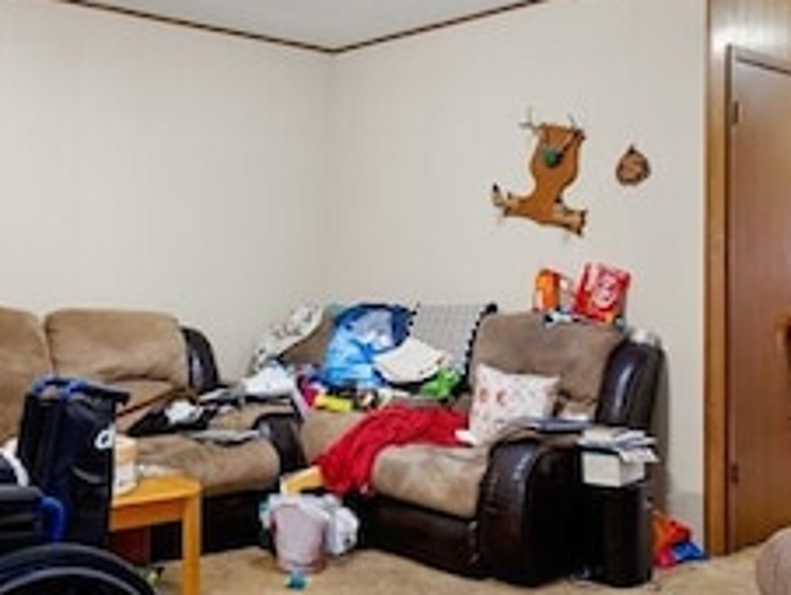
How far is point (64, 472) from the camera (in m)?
2.20
